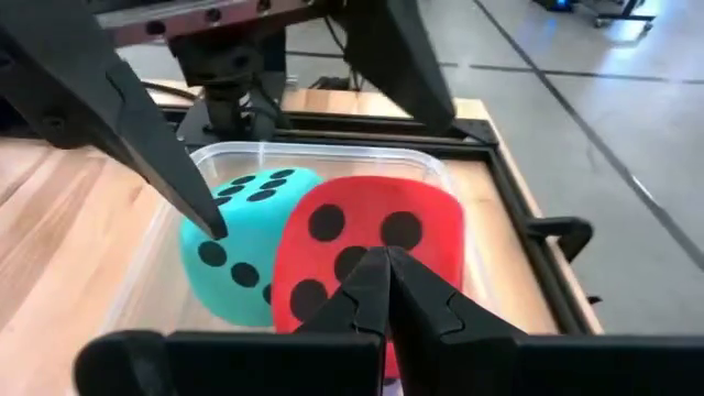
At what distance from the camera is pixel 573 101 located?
8.161ft

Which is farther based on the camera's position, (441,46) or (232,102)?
(441,46)

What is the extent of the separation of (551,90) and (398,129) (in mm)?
2595

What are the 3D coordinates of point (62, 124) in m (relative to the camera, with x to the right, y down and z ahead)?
(-0.092, -0.024, 0.112)

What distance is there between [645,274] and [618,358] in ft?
6.20

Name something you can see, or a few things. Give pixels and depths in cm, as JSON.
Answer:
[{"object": "red die", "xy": [363, 235], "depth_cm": 14.5}, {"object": "cyan die", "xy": [237, 248], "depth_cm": 19.7}]

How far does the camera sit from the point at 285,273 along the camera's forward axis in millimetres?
150

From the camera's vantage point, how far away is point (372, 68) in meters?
0.15

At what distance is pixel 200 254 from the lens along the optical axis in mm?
201

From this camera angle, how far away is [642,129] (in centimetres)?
229.2

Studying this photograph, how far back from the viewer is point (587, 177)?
1.90 m

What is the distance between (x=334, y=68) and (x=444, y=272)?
8.722ft

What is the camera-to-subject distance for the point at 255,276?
20.2 cm

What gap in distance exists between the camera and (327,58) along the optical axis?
2697 millimetres

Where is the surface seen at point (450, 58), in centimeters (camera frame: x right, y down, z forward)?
(78.8, -112.8, 285.2)

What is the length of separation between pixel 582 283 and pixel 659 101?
2.05m

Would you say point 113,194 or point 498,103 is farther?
point 498,103
